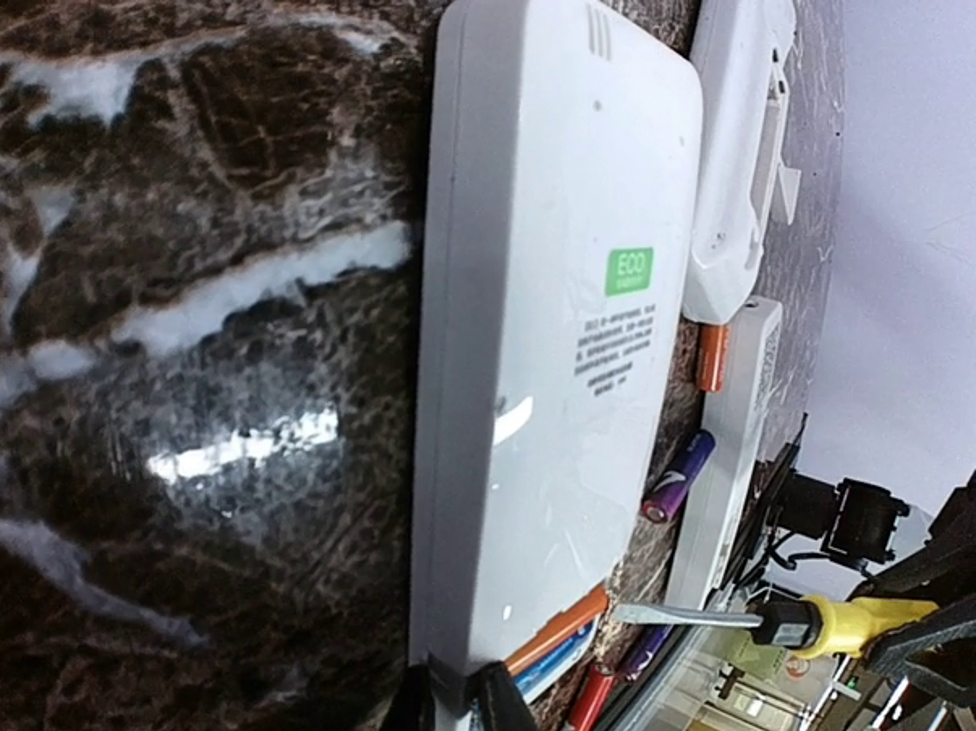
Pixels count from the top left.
Q: lateral offset of the orange battery @ <714, 338> from the end effector's fingertips. Just about 8.5 centimeters to the right.
Q: lateral offset of the yellow-handled screwdriver from the end effector's fingertips. Just about 9.7 centimeters to the right.
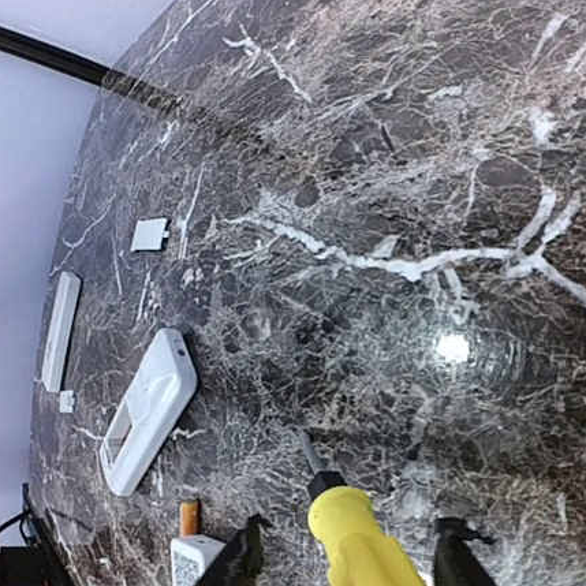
Q: lateral offset of the marble from the end effector's fingertips. Just about 4.6 centimeters to the right.
